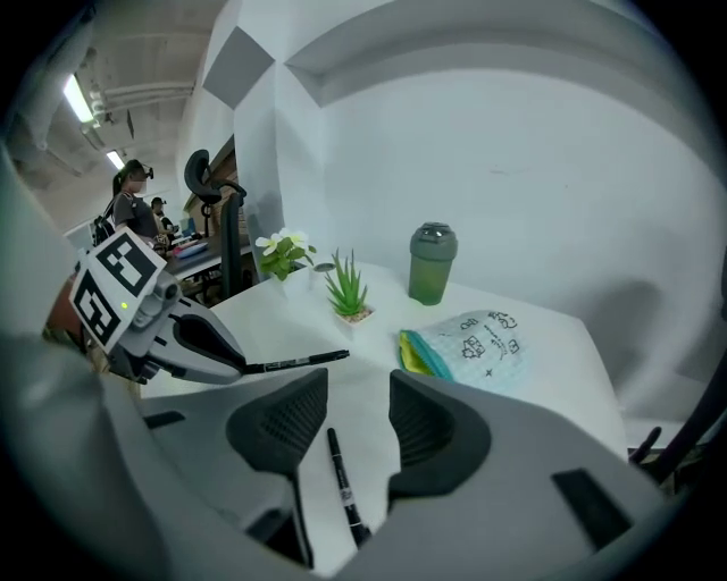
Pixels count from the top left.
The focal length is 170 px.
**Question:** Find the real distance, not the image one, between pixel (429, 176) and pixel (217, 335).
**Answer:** The segment joining pixel (429, 176) and pixel (217, 335) has a length of 55.5 cm.

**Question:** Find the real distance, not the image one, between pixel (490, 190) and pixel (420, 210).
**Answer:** The segment joining pixel (490, 190) and pixel (420, 210) has a length of 19.3 cm.

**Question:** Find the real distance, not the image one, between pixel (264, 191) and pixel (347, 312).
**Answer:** The segment joining pixel (264, 191) and pixel (347, 312) has a length of 61.2 cm.

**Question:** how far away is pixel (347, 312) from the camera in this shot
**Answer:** The photo places pixel (347, 312) at a depth of 23.9 cm.

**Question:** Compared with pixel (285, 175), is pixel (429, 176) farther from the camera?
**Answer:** No.

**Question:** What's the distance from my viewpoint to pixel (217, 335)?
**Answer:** The z-distance from the camera to pixel (217, 335) is 16.1 cm.

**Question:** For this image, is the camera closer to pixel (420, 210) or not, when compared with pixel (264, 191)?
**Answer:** Yes.

